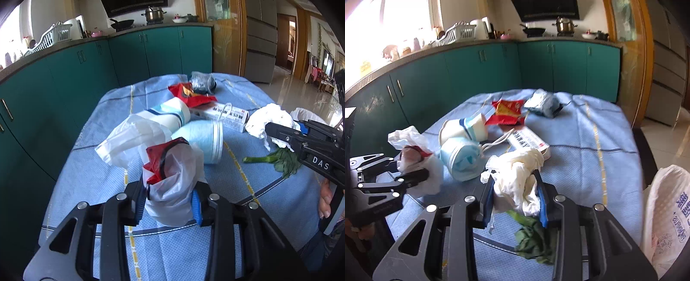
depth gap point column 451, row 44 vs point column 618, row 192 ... 496 mm
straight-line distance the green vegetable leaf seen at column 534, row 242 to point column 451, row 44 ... 996 mm
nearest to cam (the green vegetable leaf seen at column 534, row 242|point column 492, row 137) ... The green vegetable leaf seen at column 534, row 242
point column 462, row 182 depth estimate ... 181 mm
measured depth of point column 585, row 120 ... 262 mm
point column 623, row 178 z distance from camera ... 142 mm
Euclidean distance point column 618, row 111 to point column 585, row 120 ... 141 mm
